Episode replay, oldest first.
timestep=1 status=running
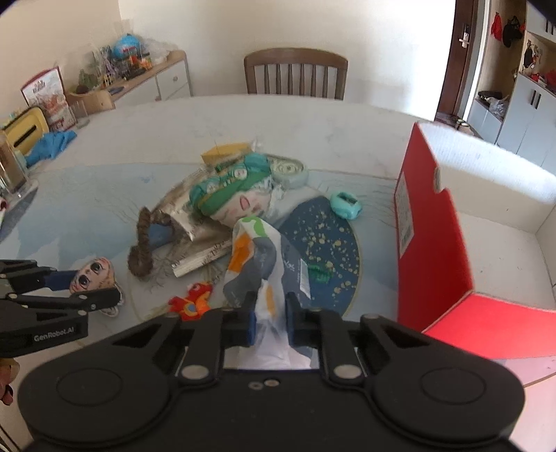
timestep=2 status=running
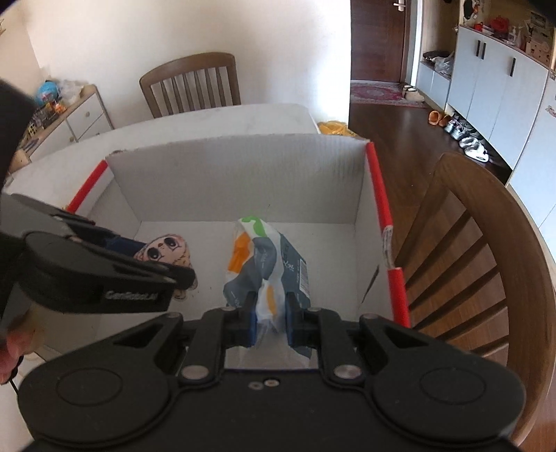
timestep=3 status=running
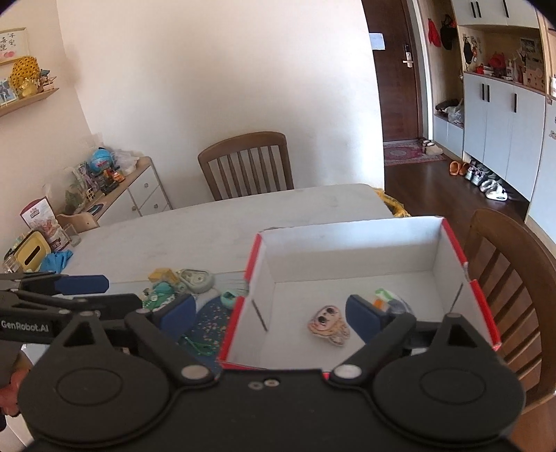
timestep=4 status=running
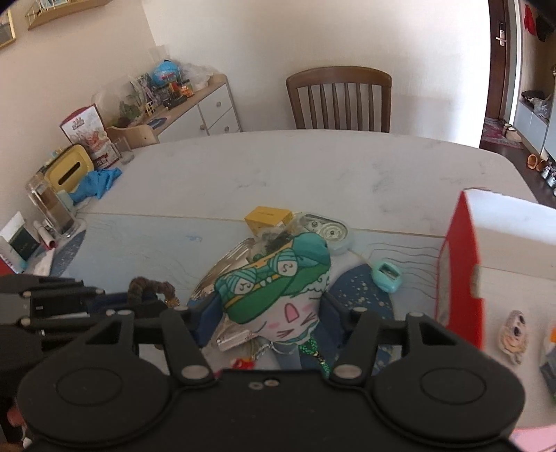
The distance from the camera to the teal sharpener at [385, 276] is 25.6 cm.
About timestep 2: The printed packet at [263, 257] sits 14.8 cm from the camera.
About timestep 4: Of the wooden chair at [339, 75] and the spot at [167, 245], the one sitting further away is the wooden chair at [339, 75].
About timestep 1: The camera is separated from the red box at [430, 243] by 16.6 cm.
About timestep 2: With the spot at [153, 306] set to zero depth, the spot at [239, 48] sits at 78.5 cm.
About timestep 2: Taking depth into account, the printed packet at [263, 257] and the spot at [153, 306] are 6.8 cm apart.
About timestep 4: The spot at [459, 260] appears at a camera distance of 18.7 cm.
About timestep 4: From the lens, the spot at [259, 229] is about 33.6 cm away.
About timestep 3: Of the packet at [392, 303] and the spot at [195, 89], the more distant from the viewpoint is the spot at [195, 89].
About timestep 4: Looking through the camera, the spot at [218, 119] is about 108.0 cm away.
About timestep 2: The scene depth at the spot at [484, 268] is 93.0 cm.
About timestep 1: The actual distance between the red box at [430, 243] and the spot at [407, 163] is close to 12.4 cm.
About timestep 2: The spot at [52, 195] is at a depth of 40.7 cm.
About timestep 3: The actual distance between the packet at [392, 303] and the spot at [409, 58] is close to 304.7 cm.
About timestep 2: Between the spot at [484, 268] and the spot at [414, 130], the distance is 130.7 cm.
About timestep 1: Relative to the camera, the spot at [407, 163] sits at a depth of 24.9 cm.
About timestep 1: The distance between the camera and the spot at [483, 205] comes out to 26.2 cm.
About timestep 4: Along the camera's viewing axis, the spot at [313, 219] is 34.1 cm out.
